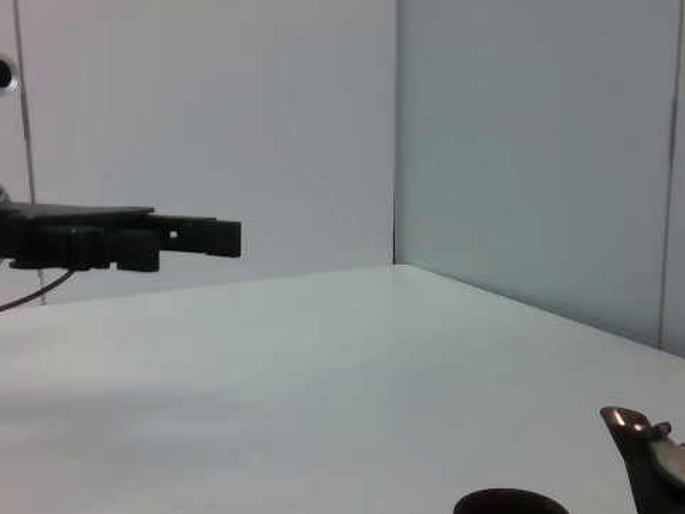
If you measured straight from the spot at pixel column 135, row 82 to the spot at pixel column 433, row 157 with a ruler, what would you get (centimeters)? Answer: 32.1
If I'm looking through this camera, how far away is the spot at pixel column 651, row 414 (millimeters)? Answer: 558
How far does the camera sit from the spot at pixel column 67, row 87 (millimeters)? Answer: 803
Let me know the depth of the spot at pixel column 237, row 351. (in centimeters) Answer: 69.2
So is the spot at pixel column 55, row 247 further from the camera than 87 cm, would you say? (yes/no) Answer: No.
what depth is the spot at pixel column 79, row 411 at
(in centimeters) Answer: 56.9
